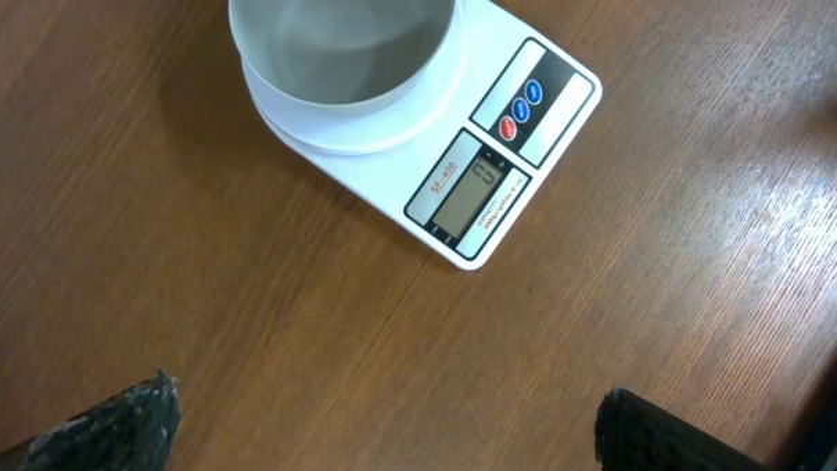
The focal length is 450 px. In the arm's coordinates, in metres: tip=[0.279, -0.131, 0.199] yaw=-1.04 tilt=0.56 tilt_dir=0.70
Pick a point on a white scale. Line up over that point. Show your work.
White scale: pixel (444, 158)
Going straight down, the gripper lands at: (425, 330)
Offset right in the picture ≈ 0.012 m
Offset up in the picture ≈ 0.110 m
Picture right, in the arm's axes = (cos(yaw), sin(yaw)) = (cos(-1.04), sin(-1.04)) = (0.506, -0.862)
Picture up, in the arm's axes = (-sin(yaw), cos(yaw)) = (0.862, 0.506)
Move = offset right × picture right + offset up × picture up = 0.012 × (0.506, -0.862) + 0.110 × (0.862, 0.506) = (0.101, 0.045) m
New position = tip + move = (0.279, -0.131) + (0.101, 0.045) = (0.380, -0.086) m
Distance to move = √(0.101² + 0.045²) = 0.111 m
Already lined up (within 0.02 m)? 0.111 ≥ 0.02, so no
